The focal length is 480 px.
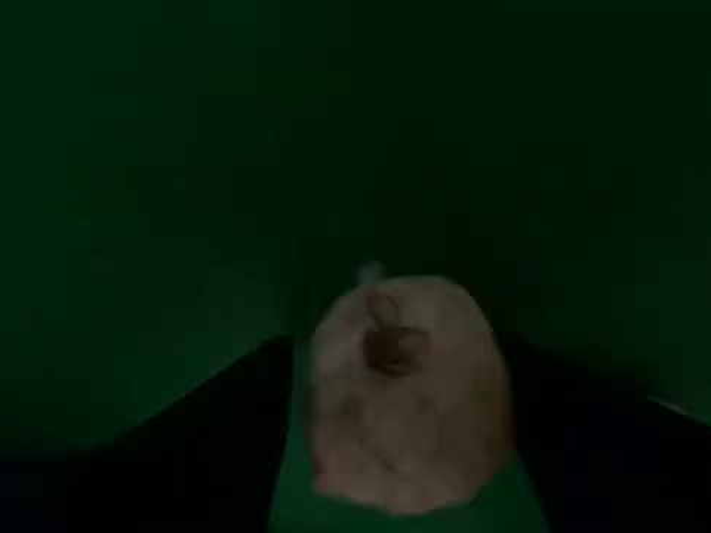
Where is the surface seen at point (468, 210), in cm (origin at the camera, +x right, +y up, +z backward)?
(2.5, 1.2, -10.8)

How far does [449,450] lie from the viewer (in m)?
0.086

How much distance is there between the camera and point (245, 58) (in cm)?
9.3

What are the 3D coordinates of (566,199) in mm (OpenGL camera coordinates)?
(47, 15, -106)

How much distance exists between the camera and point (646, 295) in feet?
0.391

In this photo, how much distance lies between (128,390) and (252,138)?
0.274 ft

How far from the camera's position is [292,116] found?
0.323ft

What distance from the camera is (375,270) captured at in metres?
0.114

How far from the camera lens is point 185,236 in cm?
11.2

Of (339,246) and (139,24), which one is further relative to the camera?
(339,246)

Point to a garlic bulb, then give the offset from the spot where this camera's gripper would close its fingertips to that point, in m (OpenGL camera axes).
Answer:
[403, 387], offset (-0.001, -0.002, 0.022)

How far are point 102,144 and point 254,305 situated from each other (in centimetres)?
5.0

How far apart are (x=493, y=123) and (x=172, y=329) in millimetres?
93

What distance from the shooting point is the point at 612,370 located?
0.129 m

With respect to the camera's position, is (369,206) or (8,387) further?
(8,387)

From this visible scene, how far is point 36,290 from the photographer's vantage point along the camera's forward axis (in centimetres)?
11.9

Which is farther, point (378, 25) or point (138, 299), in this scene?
point (138, 299)
